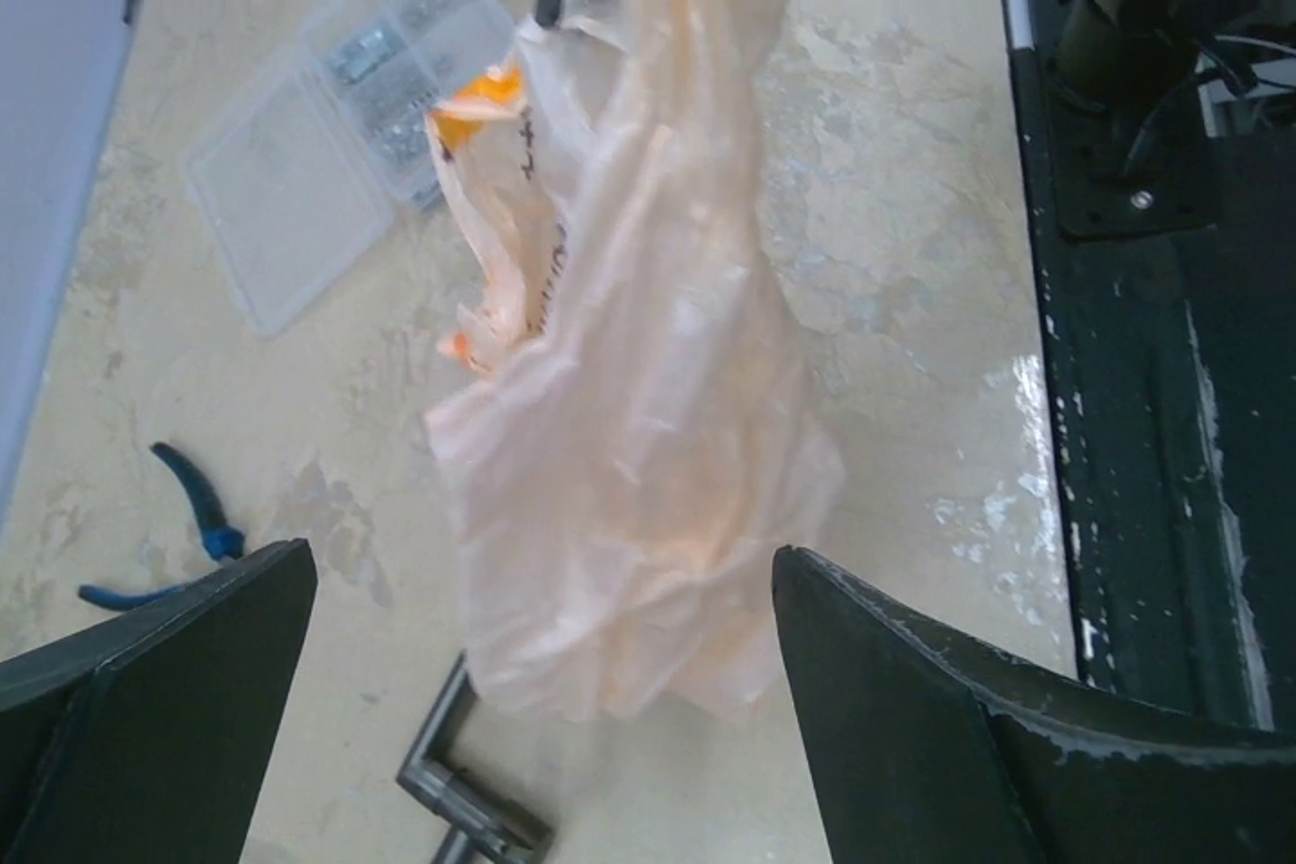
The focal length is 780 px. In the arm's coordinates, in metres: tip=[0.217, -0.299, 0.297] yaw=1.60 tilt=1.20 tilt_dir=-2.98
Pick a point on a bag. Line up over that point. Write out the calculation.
Bag: at (634, 450)
Going straight down, the gripper lands at: (619, 602)
Gap right in the image ≈ 0.010 m
Gap up in the image ≈ 0.033 m
Image right, in the arm's axes = (cos(yaw), sin(yaw)) = (cos(1.60), sin(1.60)) = (-0.029, 1.000)
Image up, in the arm's axes = (-sin(yaw), cos(yaw)) = (-1.000, -0.029)
Move = gap right × image right + gap up × image up = 0.010 × (-0.029, 1.000) + 0.033 × (-1.000, -0.029) = (-0.033, 0.009) m
New position = tip + move = (0.217, -0.299) + (-0.033, 0.009) = (0.184, -0.290) m
Distance to move = √((-0.033)² + 0.009²) = 0.034 m
Lined up before the move (within 0.02 m)? 0.034 ≥ 0.02, so no
